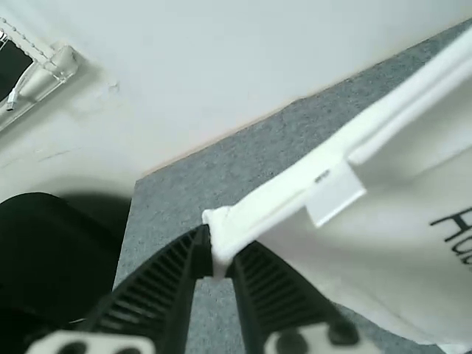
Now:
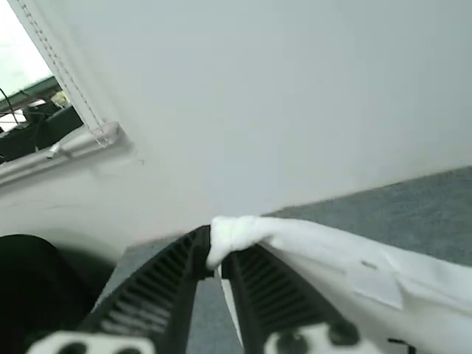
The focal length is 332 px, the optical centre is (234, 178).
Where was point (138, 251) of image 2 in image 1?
[148, 183]
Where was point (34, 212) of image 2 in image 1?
[27, 167]
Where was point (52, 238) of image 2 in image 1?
[55, 189]
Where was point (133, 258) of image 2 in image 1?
[146, 191]
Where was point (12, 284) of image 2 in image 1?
[34, 245]
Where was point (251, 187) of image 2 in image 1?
[251, 86]
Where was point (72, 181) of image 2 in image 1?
[51, 127]
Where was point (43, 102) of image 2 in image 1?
out of view
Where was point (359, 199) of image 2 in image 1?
[383, 69]
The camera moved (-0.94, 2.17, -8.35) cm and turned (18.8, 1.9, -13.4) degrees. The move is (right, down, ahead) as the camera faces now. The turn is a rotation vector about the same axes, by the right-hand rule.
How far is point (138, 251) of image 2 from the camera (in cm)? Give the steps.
Same point in image 1: (148, 183)
Lens distortion: small
With the camera's turn undone = (148, 183) rotated by (-18.8, -1.9, 13.4) degrees = (119, 273)
Parallax in y = 273 - 251 = 22 px
Pixels from centre = 273 - 178 = 95 px
Depth = (focal length · move down - pixels from centre · move ahead) / parallax = (332 · 2.17 - 95 · (-8.35)) / 22 = (720.44 - (-793.25)) / 22 = 1513.69 / 22 = 68.8 cm
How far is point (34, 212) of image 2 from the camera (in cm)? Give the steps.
Same point in image 1: (27, 167)
Lens distortion: small
With the camera's turn undone = (27, 167) rotated by (-18.8, -1.9, 13.4) degrees = (3, 226)
Parallax in x = 3 - 34 = -31 px
Pixels from centre = 3 - 234 = -231 px
Depth = (focal length · move right - pixels from centre · move ahead) / parallax = (332 · (-0.94) - (-231) · (-8.35)) / (-31) = (-312.08 - 1928.85) / (-31) = -2240.93 / (-31) = 72.3 cm
